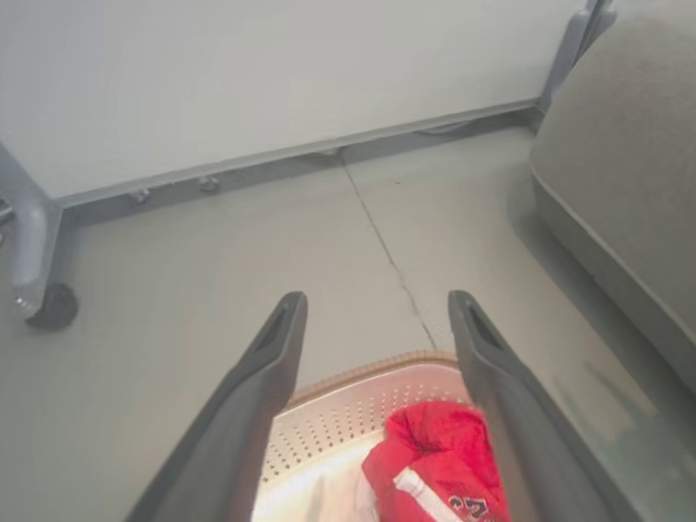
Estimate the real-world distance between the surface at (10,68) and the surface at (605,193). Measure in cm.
approximately 70.9 cm
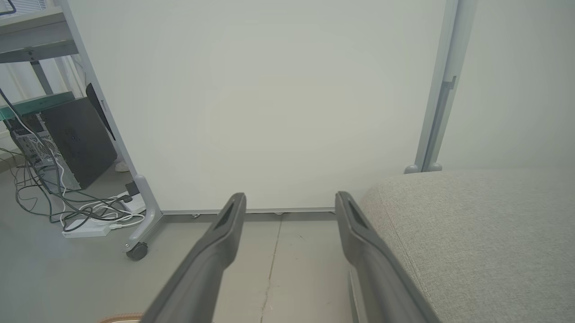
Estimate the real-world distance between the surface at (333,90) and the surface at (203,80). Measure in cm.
approximately 36.8 cm
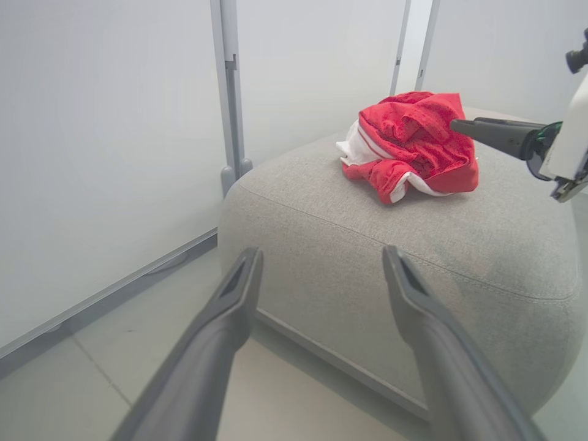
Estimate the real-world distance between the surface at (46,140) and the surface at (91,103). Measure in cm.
approximately 9.3 cm
